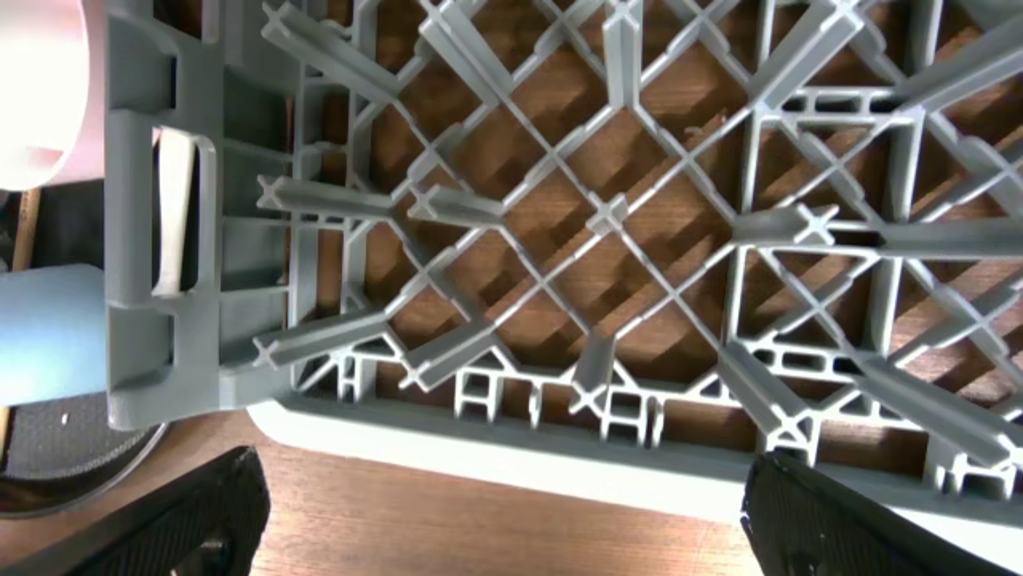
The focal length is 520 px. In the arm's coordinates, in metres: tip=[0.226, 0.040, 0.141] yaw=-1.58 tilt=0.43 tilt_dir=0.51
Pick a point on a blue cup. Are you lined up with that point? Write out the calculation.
Blue cup: at (48, 335)
Where the gripper would land: (579, 343)
Error right in the image ≈ -0.260 m
Error up in the image ≈ 0.000 m
Image right, in the arm's axes = (cos(yaw), sin(yaw)) = (cos(-1.58), sin(-1.58)) = (-0.009, -1.000)
Image up, in the arm's axes = (-sin(yaw), cos(yaw)) = (1.000, -0.009)
Move = error right × image right + error up × image up = -0.260 × (-0.009, -1.000) + 0.000 × (1.000, -0.009) = (0.002, 0.260) m
New position = tip + move = (0.226, 0.040) + (0.002, 0.260) = (0.228, 0.300) m
Distance to move = √(0.002² + 0.260²) = 0.260 m
Lined up (within 0.02 m)? 0.260 ≥ 0.02, so no
